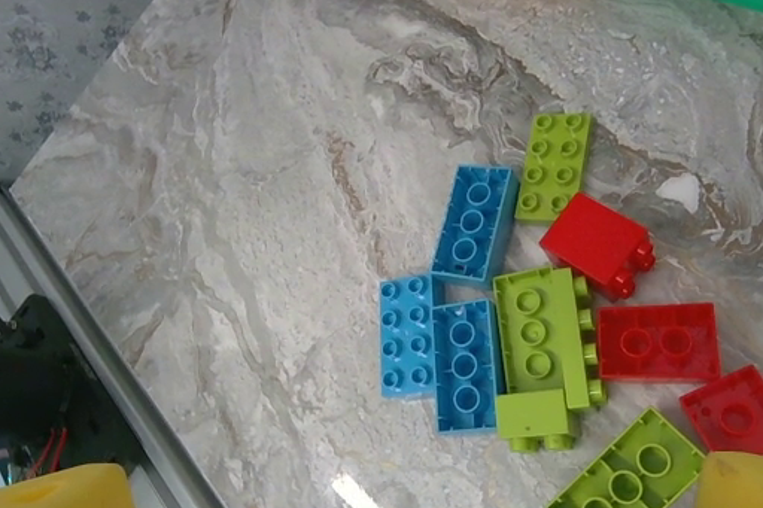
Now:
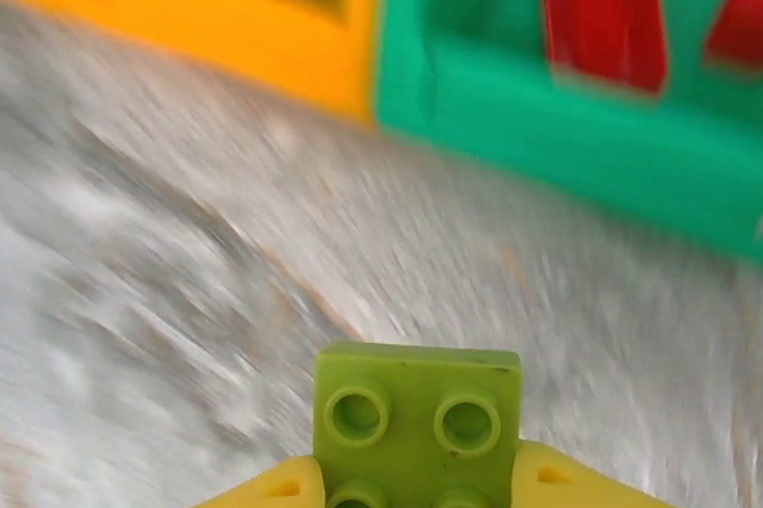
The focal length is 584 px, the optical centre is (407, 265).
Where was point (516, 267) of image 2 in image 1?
[637, 45]
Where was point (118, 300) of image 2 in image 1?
[410, 71]
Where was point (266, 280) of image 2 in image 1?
[494, 58]
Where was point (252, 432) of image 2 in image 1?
[473, 130]
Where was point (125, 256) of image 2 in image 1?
[418, 51]
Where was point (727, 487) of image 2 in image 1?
[741, 148]
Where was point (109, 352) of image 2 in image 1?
[401, 96]
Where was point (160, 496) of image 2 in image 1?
[417, 162]
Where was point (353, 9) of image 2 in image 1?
out of view
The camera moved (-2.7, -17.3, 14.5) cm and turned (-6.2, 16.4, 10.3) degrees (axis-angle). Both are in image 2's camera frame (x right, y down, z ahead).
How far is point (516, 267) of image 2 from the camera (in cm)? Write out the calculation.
Match in image 1: (637, 45)
Lens distortion: small
Without the rotation = (637, 45) rotated by (6.2, -16.4, -10.3) degrees = (419, -38)
Parallax in y = -38 - 267 = -305 px
Pixels from centre = -38 - 265 = -303 px
Depth = (focal length × move down - pixels from centre × move ahead) / parallax = (584 × (-17.3) - (-303) × 14.5) / (-305) = (-10103.2 - (-4393.5)) / (-305) = -5709.7 / (-305) = 18.7 cm
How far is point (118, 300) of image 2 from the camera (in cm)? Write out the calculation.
Match in image 1: (410, 71)
Lens distortion: small
Without the rotation = (410, 71) rotated by (6.2, -16.4, -10.3) degrees = (190, 5)
Parallax in y = 5 - 300 = -295 px
Pixels from centre = 5 - 265 = -260 px
Depth = (focal length × move down - pixels from centre × move ahead) / parallax = (584 × (-17.3) - (-260) × 14.5) / (-295) = (-10103.2 - (-3770)) / (-295) = -6333.2 / (-295) = 21.5 cm
